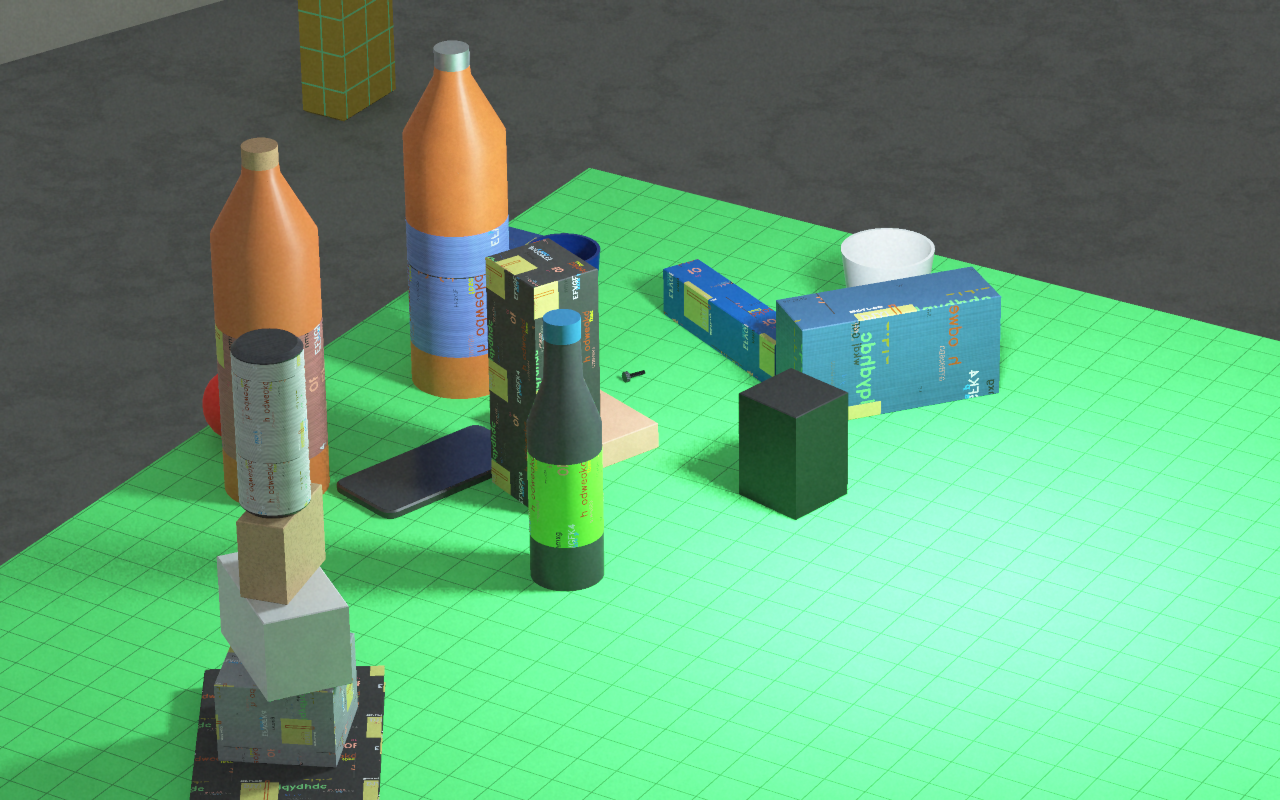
1. the depth at the box located at (x=722, y=316)?
4.27 m.
2. the depth at the bottle located at (x=452, y=225)?
4.15 m.
3. the depth at pixel (x=816, y=470)?
4.02 m.
4. the depth at pixel (x=583, y=238)?
4.25 m.
